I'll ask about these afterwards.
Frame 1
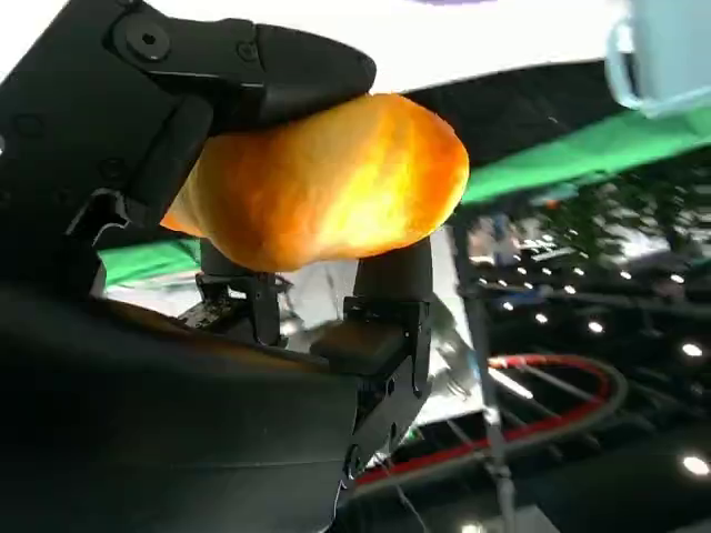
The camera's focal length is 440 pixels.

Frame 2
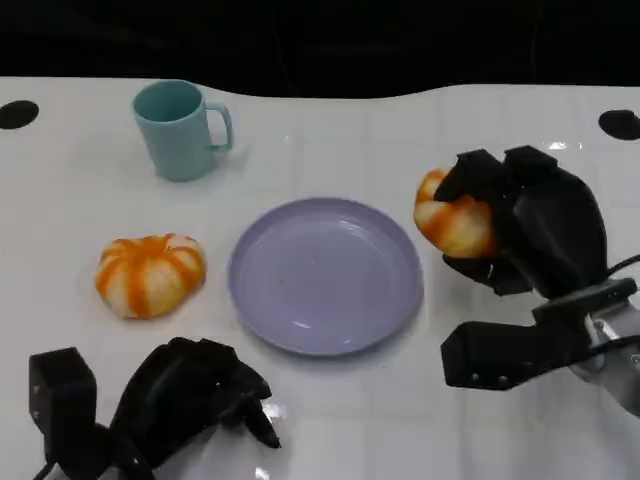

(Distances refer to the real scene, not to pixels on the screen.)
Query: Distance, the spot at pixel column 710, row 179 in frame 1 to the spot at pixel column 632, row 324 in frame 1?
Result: 7.2 ft
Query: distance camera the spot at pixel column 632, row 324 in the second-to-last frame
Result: Approximately 16.4 ft.
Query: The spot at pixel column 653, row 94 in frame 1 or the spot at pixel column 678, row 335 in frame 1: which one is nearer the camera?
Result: Should be the spot at pixel column 653, row 94 in frame 1.
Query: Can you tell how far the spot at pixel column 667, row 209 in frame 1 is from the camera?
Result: Estimated at 11.3 ft.
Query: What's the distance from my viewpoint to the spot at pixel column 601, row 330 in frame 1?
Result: Approximately 16.8 ft.
